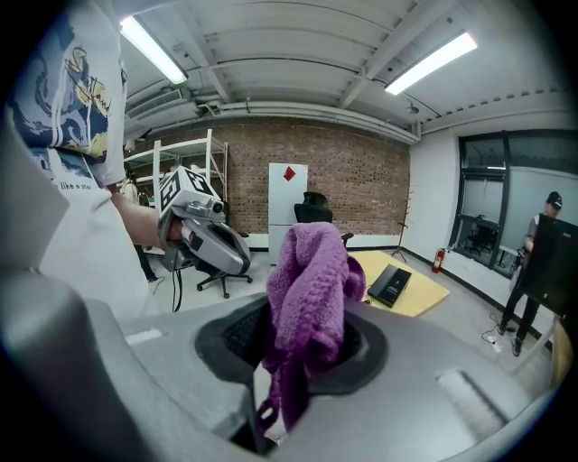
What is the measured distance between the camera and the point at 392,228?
2.613 meters

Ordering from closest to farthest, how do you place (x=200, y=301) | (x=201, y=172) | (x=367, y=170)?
(x=200, y=301) → (x=201, y=172) → (x=367, y=170)

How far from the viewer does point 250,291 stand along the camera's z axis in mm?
1382

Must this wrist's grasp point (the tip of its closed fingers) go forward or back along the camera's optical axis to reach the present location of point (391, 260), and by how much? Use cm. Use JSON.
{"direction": "forward", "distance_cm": 69.3}

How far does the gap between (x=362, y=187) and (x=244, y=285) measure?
8.252 feet

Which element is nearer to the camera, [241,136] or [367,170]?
[241,136]

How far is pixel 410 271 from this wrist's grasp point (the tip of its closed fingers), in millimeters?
906

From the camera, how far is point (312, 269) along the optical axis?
0.074m

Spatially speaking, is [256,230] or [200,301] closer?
[200,301]

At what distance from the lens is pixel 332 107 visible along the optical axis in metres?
1.600

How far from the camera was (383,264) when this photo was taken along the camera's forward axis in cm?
74.5

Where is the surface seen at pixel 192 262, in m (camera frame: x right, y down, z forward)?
(-0.161, 0.054, 0.187)

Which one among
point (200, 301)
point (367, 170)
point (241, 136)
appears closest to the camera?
point (200, 301)

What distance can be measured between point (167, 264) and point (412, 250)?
350.0 centimetres

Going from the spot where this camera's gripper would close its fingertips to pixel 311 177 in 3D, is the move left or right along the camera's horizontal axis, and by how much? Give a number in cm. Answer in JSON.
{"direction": "right", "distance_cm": 30.3}

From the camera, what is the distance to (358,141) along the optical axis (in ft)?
7.022

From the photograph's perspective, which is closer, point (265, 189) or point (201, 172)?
point (201, 172)

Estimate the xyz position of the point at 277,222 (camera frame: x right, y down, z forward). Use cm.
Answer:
(-20.4, -7.8, 175.9)

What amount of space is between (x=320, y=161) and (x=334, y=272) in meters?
2.434

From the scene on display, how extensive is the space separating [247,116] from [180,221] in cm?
257.6

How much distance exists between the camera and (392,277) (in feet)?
1.557

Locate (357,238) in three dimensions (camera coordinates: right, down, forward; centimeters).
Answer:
(126.6, 20.5, 258.4)

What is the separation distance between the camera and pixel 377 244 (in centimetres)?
266.4

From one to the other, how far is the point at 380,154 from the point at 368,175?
0.545m

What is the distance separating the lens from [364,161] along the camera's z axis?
224.2 centimetres

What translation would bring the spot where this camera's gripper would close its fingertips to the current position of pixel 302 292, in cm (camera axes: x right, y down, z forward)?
(1.2, -1.9, -3.8)

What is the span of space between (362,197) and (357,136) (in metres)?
1.143
